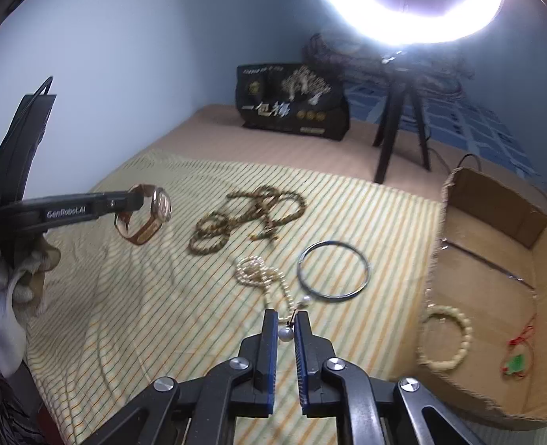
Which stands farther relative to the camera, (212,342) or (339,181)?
(339,181)

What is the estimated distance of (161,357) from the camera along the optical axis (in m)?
0.17

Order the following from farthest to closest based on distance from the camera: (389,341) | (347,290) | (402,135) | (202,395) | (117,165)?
(117,165) > (402,135) > (347,290) > (389,341) > (202,395)

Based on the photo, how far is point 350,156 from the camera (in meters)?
0.39

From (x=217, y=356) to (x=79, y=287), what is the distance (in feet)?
0.78

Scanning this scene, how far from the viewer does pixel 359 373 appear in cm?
6.8

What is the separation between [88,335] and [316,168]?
15.23 inches

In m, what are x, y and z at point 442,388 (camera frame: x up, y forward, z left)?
(-0.093, 0.090, -0.099)

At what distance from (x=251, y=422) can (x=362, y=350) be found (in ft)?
0.34

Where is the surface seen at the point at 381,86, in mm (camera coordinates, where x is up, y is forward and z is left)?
(633, 894, -471)

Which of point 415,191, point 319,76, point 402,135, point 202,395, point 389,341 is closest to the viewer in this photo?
point 202,395

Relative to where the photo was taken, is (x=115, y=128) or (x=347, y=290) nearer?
(x=347, y=290)

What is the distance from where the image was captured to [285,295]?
0.690ft

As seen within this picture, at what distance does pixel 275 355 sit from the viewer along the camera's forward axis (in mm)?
82

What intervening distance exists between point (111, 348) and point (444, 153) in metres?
0.62

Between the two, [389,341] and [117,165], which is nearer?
[389,341]

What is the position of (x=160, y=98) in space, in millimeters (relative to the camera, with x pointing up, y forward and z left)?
(340, 540, 300)

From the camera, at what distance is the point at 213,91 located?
681 millimetres

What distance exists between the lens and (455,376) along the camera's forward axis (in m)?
0.12

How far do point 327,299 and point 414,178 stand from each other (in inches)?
10.27

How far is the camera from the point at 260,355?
0.08m

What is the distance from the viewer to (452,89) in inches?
27.98

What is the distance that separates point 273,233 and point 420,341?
188 mm
